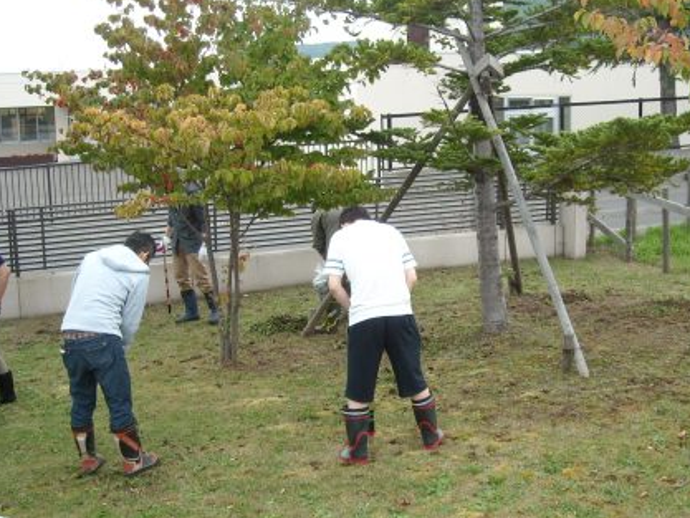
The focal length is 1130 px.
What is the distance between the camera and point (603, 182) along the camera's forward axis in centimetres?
1097

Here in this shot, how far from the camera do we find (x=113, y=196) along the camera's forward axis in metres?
24.9

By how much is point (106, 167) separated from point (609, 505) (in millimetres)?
6393

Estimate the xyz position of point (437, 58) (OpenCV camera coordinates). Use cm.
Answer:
(85, -183, 1035)

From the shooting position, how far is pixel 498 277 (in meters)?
11.5

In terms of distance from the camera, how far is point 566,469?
7445 millimetres

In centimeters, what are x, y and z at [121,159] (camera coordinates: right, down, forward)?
(-206, -91, 1053)

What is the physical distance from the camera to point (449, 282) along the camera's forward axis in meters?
15.2

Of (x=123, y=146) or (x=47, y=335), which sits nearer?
(x=123, y=146)

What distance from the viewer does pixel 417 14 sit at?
10.1 metres

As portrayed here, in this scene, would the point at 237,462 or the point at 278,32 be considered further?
the point at 278,32

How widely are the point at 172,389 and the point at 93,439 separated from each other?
229 cm

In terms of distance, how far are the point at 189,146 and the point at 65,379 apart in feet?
9.86

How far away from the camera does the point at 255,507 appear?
722 cm

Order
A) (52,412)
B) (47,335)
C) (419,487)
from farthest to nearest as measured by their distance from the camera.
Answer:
(47,335), (52,412), (419,487)

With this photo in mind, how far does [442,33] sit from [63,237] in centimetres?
645

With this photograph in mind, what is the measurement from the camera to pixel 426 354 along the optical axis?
1105 centimetres

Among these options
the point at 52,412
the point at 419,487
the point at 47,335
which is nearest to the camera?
the point at 419,487

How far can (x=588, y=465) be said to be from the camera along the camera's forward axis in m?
7.49

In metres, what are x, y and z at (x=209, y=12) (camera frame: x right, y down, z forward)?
(-1.42, -2.59, 12.02)

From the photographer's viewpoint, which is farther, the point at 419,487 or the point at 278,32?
the point at 278,32

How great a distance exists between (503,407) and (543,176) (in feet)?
8.61

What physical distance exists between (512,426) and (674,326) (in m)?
3.78
